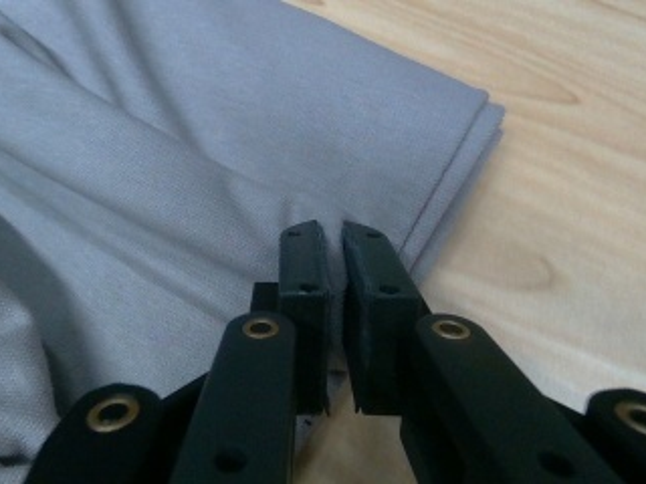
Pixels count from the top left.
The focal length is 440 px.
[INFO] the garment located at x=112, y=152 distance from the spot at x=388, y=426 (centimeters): 10.2
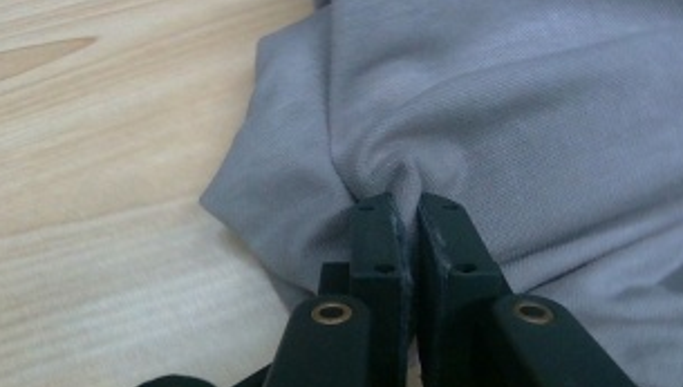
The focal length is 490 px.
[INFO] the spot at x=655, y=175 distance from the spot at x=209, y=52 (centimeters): 12.6
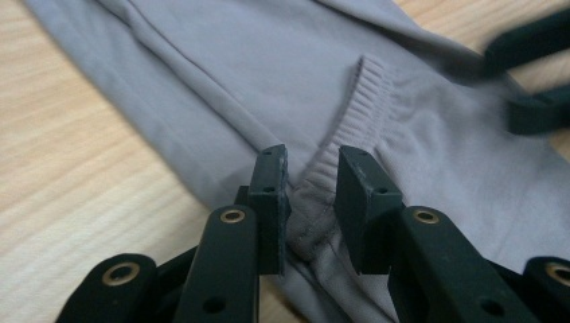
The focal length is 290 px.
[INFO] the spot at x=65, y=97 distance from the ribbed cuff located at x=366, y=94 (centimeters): 14.0
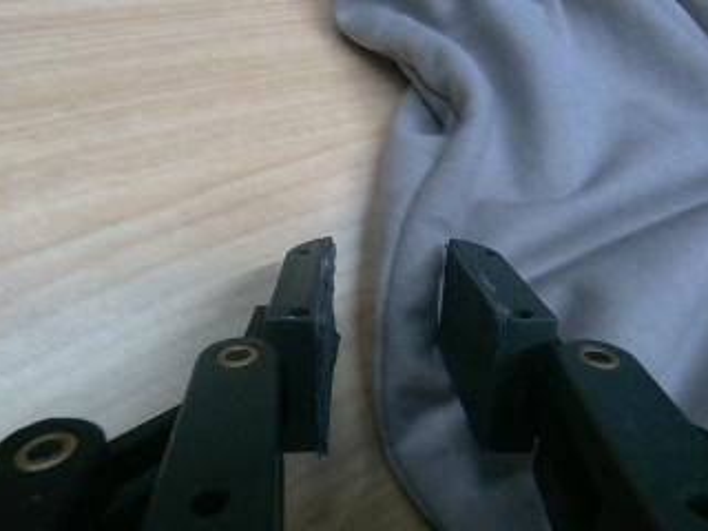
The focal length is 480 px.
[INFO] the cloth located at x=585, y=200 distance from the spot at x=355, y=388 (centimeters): 8.5
